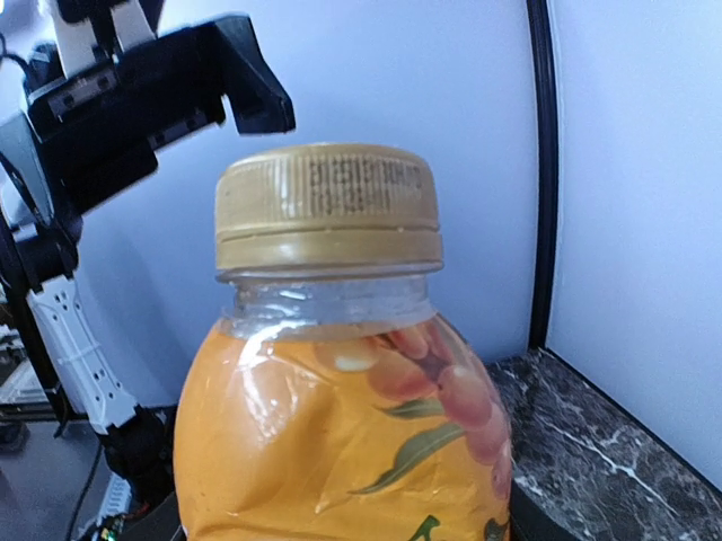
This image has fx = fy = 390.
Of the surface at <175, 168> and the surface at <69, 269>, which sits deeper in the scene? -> the surface at <175, 168>
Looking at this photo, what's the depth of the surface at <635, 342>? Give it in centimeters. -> approximately 51.4 centimeters
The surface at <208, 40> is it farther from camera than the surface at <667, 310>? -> no
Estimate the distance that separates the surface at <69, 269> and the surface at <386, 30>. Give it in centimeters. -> approximately 57.5 centimeters
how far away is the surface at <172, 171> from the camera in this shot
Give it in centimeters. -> approximately 54.0 centimeters
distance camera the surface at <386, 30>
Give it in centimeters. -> approximately 53.9 centimeters
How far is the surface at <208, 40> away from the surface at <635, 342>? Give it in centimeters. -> approximately 68.9 centimeters
